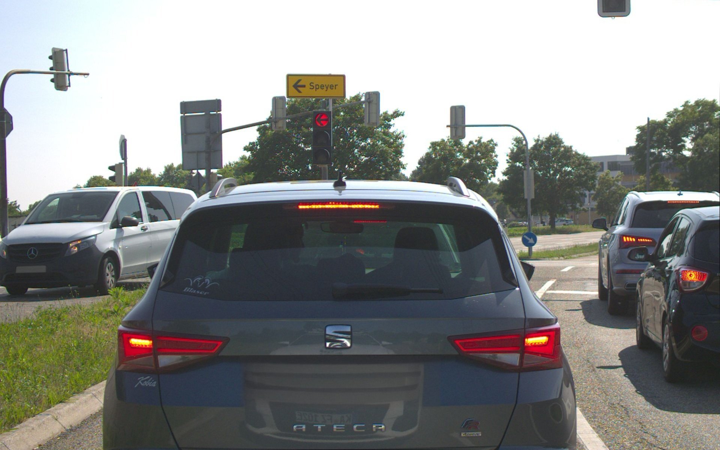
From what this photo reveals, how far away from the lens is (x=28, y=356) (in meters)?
11.1

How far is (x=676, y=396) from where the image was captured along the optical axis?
10227 mm

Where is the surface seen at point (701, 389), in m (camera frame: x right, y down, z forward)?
(2.82, 1.38, 10.55)

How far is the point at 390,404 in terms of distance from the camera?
444 centimetres

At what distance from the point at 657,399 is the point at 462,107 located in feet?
138

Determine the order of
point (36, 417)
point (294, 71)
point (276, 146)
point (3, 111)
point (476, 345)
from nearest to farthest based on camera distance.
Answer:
1. point (476, 345)
2. point (36, 417)
3. point (294, 71)
4. point (3, 111)
5. point (276, 146)

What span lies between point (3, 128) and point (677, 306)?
2990cm

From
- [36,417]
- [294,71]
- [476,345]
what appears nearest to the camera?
[476,345]

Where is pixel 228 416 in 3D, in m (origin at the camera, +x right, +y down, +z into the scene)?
(-0.44, 0.66, 4.35)

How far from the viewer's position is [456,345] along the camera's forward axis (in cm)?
436

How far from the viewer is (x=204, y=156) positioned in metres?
53.2

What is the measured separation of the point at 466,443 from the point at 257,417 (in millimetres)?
711

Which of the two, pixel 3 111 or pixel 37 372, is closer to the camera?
pixel 37 372

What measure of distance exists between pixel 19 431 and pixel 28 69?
31.6 m

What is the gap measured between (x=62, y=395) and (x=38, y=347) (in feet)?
8.91

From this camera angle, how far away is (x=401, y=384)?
445cm

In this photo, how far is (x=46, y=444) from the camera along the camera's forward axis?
790 centimetres

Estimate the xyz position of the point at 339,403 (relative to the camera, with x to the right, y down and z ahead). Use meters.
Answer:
(-0.06, 0.62, 4.37)

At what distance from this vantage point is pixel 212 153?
174 ft

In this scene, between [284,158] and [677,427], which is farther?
[284,158]

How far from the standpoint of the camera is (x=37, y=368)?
33.7 feet

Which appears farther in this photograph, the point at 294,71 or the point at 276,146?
the point at 276,146

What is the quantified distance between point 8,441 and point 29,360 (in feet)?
8.99
